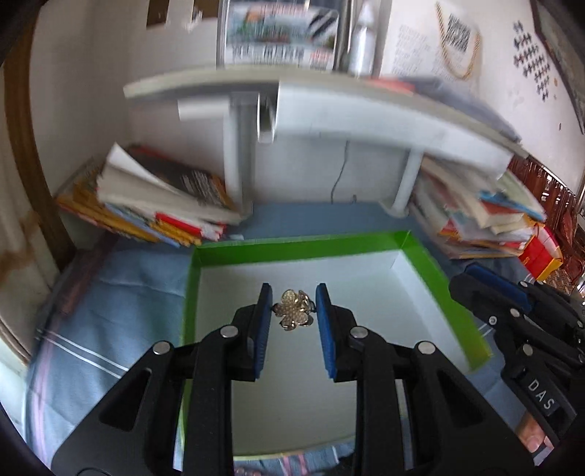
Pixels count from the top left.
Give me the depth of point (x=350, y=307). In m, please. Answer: 0.262 m.
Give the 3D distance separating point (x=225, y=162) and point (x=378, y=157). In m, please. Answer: 0.314 m.
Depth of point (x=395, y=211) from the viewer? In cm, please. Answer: 45.6 cm.
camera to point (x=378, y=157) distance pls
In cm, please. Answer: 44.0 cm.
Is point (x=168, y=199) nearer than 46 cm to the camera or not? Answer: Yes.
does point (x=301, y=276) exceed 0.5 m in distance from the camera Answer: No.
